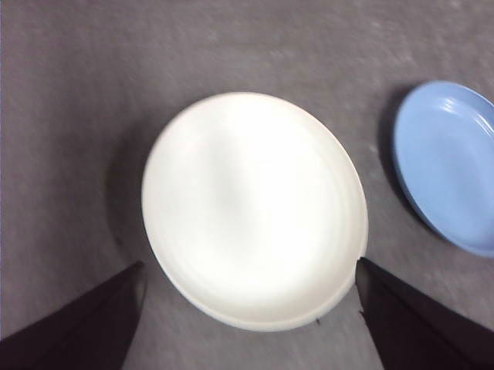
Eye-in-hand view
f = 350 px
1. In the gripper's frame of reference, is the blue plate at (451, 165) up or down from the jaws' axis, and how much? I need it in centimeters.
5.1 centimeters down.
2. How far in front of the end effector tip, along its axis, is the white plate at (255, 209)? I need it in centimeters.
Roughly 19.0 centimeters.
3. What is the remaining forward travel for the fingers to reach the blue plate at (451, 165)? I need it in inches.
Roughly 11.3 inches.
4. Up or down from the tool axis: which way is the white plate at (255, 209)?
Down.
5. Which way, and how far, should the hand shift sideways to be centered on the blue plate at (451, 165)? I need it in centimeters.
23.1 centimeters right.
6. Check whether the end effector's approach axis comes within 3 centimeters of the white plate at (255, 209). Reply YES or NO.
NO.
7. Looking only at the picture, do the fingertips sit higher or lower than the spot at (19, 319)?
Higher.
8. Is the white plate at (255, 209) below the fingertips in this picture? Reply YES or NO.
NO.
